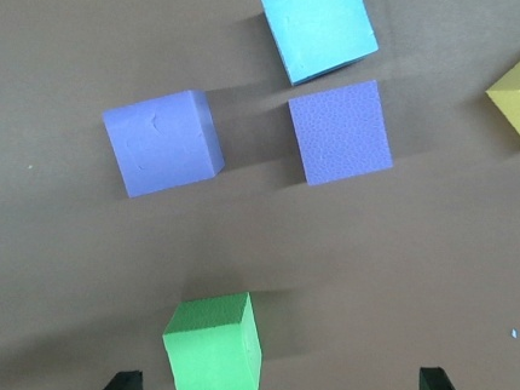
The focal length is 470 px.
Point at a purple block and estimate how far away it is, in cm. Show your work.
Position in the image: (338, 122)
Edges: (332, 90), (351, 175)
Span in the image = √((351 - 332)² + (175 - 90)²) = 87 px
Physical span ≈ 5.8 cm
Depth = focal length · physical span / span in the image = 470 · 5.8 / 87 = 31.3 cm
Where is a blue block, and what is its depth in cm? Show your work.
Position in the image: (316, 11)
Edges: (275, 39), (363, 5)
Span in the image = √((363 - 275)² + (39 - 5)²) = 94 px
Physical span ≈ 6.0 cm
Depth = focal length · physical span / span in the image = 470 · 6.0 / 94 = 30.0 cm
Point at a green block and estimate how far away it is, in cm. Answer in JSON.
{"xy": [211, 337], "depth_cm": 34.3}
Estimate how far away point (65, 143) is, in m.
0.367
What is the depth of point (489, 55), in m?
0.365
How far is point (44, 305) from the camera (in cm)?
39.4
